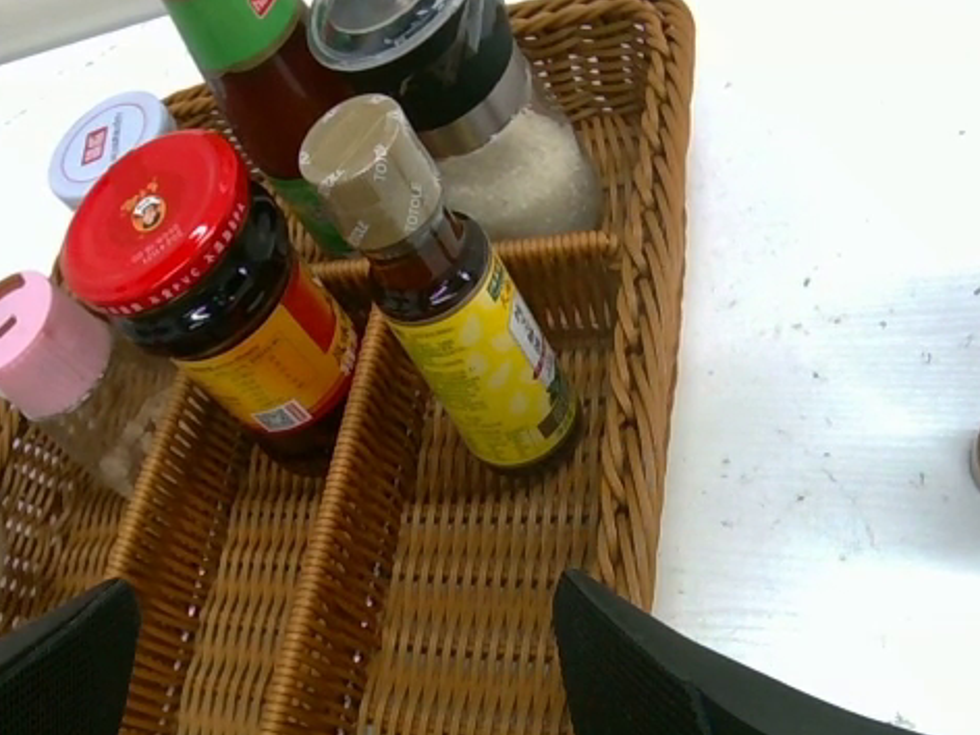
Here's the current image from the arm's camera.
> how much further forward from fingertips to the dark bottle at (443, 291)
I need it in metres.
0.102 metres.
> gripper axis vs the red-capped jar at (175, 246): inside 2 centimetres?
No.
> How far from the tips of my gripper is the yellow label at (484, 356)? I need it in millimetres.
115 millimetres.
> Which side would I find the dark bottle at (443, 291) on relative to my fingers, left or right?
Right.
